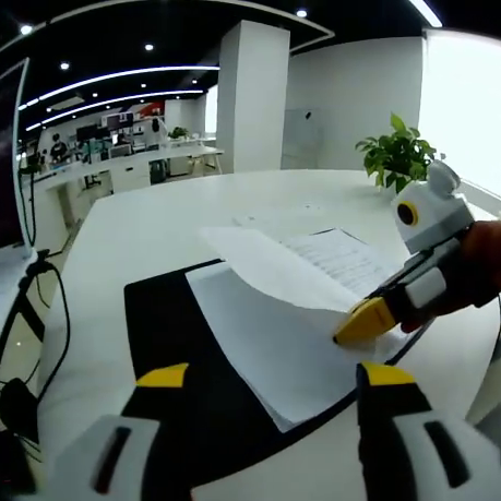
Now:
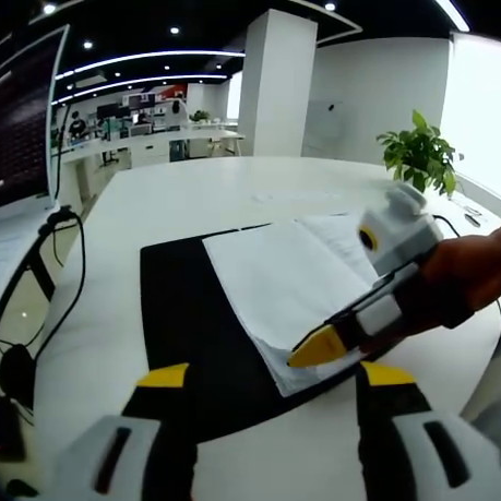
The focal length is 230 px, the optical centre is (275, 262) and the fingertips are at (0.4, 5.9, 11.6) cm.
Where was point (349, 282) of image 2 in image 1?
[347, 299]
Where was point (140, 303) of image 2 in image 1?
[128, 343]
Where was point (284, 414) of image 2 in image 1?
[284, 449]
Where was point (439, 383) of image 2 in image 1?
[441, 388]
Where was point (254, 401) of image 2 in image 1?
[253, 438]
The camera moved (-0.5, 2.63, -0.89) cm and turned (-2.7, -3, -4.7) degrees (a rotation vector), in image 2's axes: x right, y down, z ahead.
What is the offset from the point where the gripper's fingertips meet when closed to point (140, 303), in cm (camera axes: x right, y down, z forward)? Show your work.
In image 1: (128, 343)
Lens distortion: too large to triangulate
Depth by eye ≈ 25.2 cm
Right of the camera ≈ -17.1 cm
Down from the camera ≈ 5.3 cm
From the fingertips = (right, down, depth) - fingertips = (-17.1, 5.3, 25.2) - (0.4, 5.9, 11.6) = (-17.5, -0.6, 13.6) cm
Between the fingers? no
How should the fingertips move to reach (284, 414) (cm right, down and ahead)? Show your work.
In image 1: (284, 449)
Lens distortion: too large to triangulate
Depth by eye ≈ 17.1 cm
Right of the camera ≈ 0.8 cm
Down from the camera ≈ 13.4 cm
From the fingertips = (right, down, depth) - fingertips = (0.8, 13.4, 17.1) - (0.4, 5.9, 11.6) = (0.4, 7.5, 5.5) cm
Between the fingers? no
